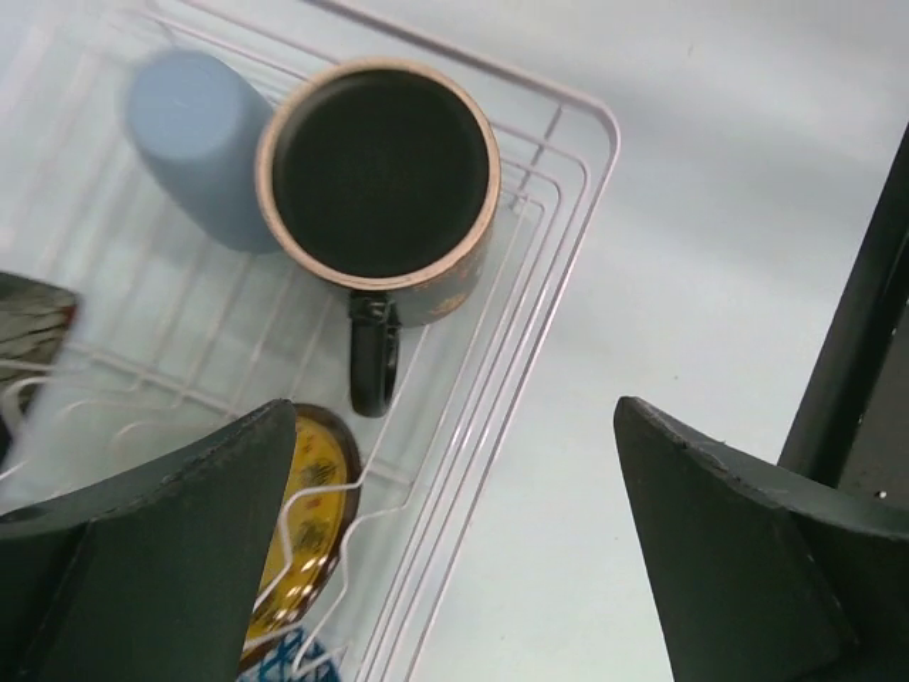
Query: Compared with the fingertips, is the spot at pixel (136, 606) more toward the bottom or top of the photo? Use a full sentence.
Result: The spot at pixel (136, 606) is nearer the bottom of the photo than the fingertips.
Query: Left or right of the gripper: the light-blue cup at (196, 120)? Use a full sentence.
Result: To center on the light-blue cup at (196, 120), the arm must translate left.
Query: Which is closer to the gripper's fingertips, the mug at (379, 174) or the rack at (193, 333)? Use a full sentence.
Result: For the mug at (379, 174) versus the rack at (193, 333), the item nearer the tool tip is the mug.
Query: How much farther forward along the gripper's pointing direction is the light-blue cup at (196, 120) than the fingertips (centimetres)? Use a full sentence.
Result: Along the gripper's pointing direction, the light-blue cup at (196, 120) lies ahead of the fingertips by 15.5 centimetres.
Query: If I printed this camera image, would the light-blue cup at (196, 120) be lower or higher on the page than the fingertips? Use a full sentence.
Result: In the camera image, the light-blue cup at (196, 120) appears higher than the fingertips.
